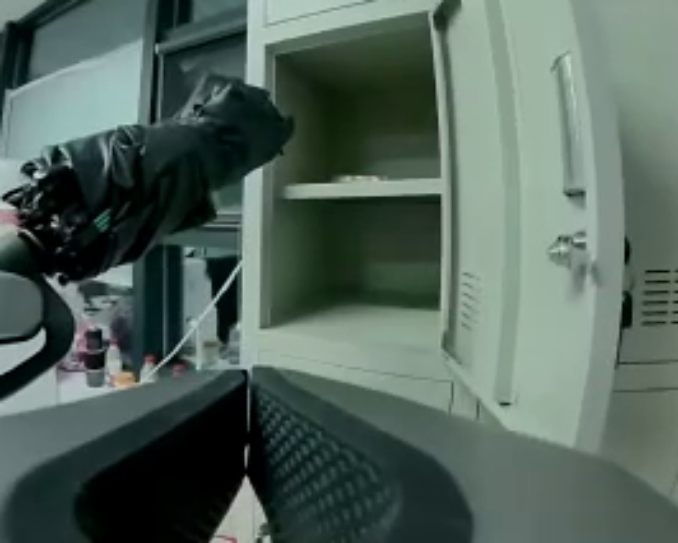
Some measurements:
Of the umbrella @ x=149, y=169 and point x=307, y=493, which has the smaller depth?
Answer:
Point x=307, y=493
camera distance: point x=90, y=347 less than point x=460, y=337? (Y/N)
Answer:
N
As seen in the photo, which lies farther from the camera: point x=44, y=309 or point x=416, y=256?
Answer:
Point x=416, y=256
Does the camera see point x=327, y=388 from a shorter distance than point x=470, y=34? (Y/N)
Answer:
Y
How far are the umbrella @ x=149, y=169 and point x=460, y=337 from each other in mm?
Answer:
~373mm
